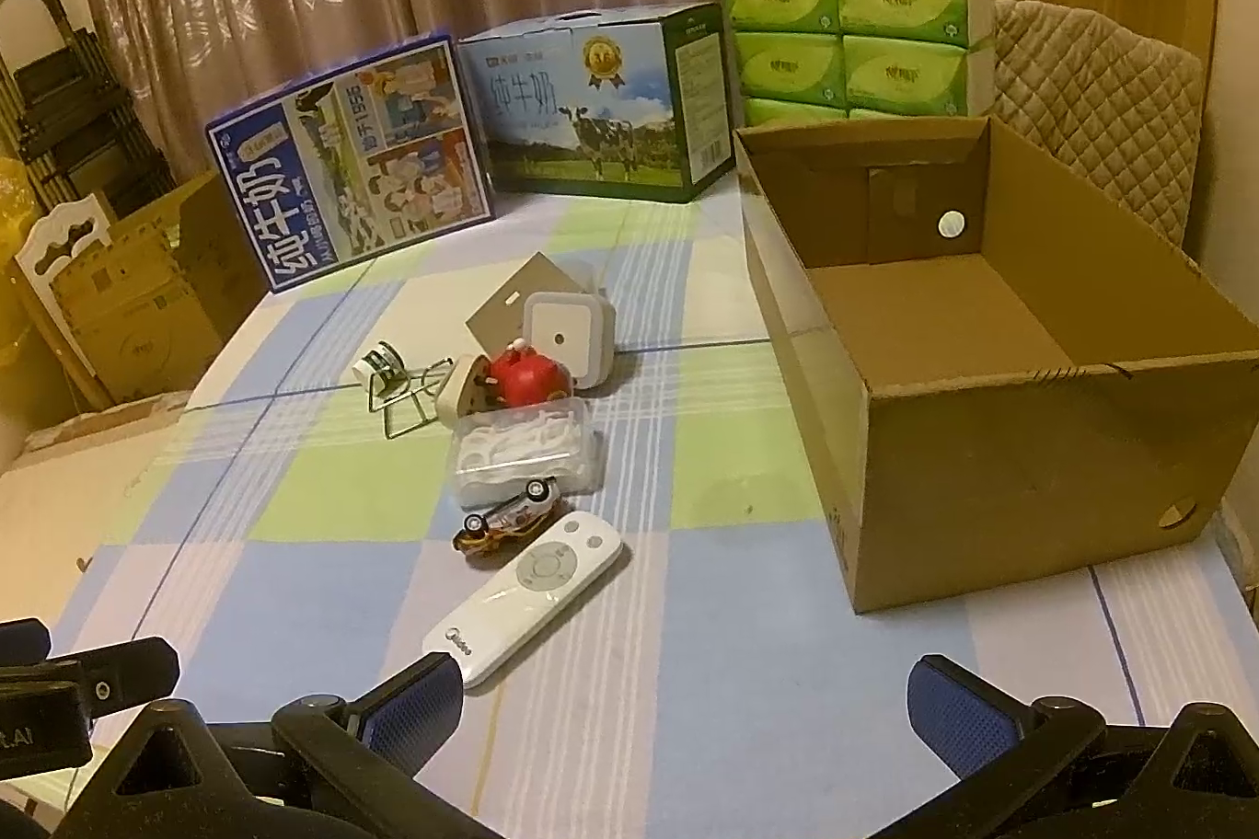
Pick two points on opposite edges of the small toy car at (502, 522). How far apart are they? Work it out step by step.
Real size: about 6.2 cm
Edges: (456, 548), (557, 494)
Size in pixels = sqrt((557 - 456)^2 + (548 - 494)^2) = 115 px
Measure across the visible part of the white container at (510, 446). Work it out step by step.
Real size: about 8.8 cm
Edges: (452, 462), (597, 442)
Size in pixels = sqrt((597 - 452)^2 + (462 - 442)^2) = 146 px
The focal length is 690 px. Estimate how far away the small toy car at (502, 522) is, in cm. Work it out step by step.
Distance from the camera = focal length * real size / size in pixels = 690 * 6.2 / 115 = 37.2 cm
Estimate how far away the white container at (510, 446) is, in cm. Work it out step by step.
Distance from the camera = focal length * real size / size in pixels = 690 * 8.8 / 146 = 41.6 cm
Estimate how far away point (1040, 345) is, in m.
0.441
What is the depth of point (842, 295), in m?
0.505
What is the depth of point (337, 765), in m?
0.070
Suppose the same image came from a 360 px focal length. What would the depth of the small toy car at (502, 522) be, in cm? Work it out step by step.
Distance from the camera = focal length * real size / size in pixels = 360 * 6.2 / 115 = 19.4 cm
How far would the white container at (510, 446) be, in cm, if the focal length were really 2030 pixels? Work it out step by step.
Distance from the camera = focal length * real size / size in pixels = 2030 * 8.8 / 146 = 122.4 cm
